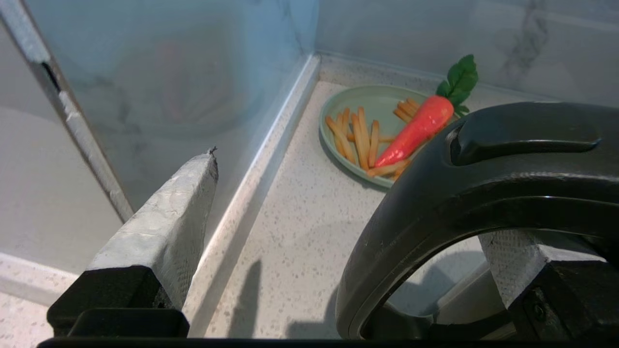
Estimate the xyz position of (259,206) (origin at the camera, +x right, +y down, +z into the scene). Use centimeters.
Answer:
(-5.3, 2.6, 32.5)

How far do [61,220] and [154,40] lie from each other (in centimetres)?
10.5

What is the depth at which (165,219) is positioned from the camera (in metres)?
0.077

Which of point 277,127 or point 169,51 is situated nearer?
point 169,51

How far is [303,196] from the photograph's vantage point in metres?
0.346

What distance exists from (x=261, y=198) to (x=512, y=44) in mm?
375

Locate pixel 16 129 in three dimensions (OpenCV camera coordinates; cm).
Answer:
(-10.6, -1.9, 11.1)

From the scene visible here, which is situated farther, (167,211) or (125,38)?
(125,38)

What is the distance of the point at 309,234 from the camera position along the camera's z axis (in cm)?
31.4

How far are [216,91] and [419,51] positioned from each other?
0.334 m

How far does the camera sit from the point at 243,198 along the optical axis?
0.932ft

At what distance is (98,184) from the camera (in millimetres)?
124

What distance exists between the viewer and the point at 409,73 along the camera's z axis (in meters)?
0.453

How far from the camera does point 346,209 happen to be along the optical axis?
0.341 m

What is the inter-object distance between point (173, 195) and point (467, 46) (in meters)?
0.449

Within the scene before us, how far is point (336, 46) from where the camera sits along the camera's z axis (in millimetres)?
456

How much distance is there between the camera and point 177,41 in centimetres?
14.7

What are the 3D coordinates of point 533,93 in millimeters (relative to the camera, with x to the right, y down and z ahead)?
(314, -125, 437)

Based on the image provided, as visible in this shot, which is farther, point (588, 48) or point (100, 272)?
point (588, 48)

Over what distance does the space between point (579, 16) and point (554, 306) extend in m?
0.462

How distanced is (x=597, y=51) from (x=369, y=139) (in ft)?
0.999

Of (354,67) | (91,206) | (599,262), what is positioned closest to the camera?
(599,262)

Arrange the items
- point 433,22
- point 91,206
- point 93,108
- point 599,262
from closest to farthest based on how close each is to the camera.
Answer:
point 599,262, point 93,108, point 91,206, point 433,22
